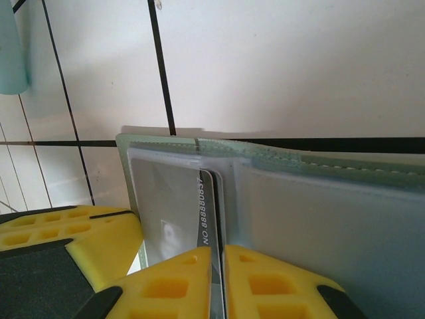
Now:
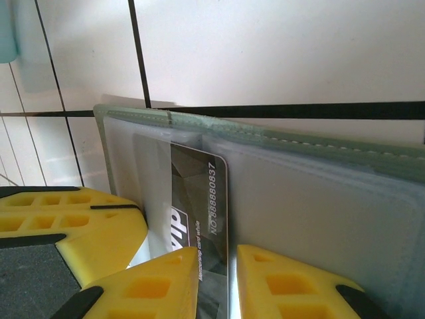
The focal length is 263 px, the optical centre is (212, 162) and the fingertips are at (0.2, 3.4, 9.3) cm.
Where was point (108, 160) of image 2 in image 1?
[131, 188]
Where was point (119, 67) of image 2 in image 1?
[141, 97]
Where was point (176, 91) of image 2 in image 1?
[204, 121]
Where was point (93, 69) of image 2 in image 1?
[111, 99]
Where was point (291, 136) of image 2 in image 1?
[333, 161]
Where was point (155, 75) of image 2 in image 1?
[181, 104]
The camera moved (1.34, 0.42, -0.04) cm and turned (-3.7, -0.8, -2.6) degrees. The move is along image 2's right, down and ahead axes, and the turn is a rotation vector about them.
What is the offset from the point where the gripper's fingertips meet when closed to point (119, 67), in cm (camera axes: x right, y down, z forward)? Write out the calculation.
In image 1: (141, 97)
Lens distortion: small
Corrected for the turn = (141, 97) rotated by (3.7, 0.8, 2.6) degrees = (147, 76)
Parallax in x = 147 − 119 = 28 px
Pixels from centre = 147 − 212 = -65 px
Depth = (focal length × move right − pixels from centre × move ahead) / parallax = (263 × 1.34 − (-65) × (-0.04)) / 28 = (352.42 − 2.6) / 28 = 349.82 / 28 = 12.5 cm
Right of the camera = (x − centre x) × depth / focal length = (119 − 212) × 12.5 / 263 = -4.4 cm
Down from the camera = (y − centre y) × depth / focal length = (67 − 162) × 12.5 / 263 = -4.5 cm
Offset = (right, down, depth) − fingertips = (-4.4, -4.5, 12.5) − (0.2, 3.4, 9.3) = (-4.6, -7.9, 3.2) cm
Between the fingers? no
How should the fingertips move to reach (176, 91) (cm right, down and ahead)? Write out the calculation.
In image 1: (204, 121)
Lens distortion: small
Corrected for the turn = (204, 121) rotated by (3.7, 0.8, 2.6) degrees = (210, 103)
Parallax in x = 210 − 176 = 34 px
Pixels from centre = 210 − 212 = -2 px
Depth = (focal length × move right − pixels from centre × move ahead) / parallax = (263 × 1.34 − (-2) × (-0.04)) / 34 = (352.42 − 0.08) / 34 = 352.34 / 34 = 10.4 cm
Right of the camera = (x − centre x) × depth / focal length = (176 − 212) × 10.4 / 263 = -1.4 cm
Down from the camera = (y − centre y) × depth / focal length = (91 − 162) × 10.4 / 263 = -2.8 cm
Offset = (right, down, depth) − fingertips = (-1.4, -2.8, 10.4) − (0.2, 3.4, 9.3) = (-1.6, -6.2, 1.1) cm
Between the fingers? no
